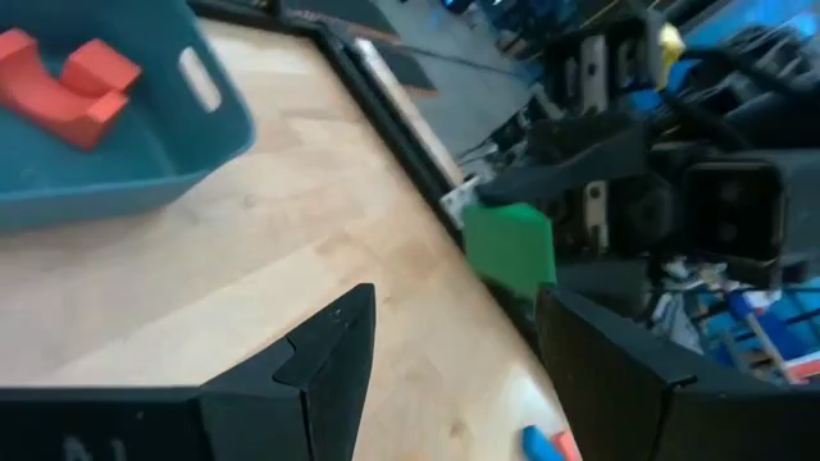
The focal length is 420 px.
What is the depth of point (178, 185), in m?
0.238
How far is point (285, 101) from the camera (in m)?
0.442
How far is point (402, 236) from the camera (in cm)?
47.7
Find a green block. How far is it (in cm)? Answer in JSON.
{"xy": [508, 231], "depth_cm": 16.0}
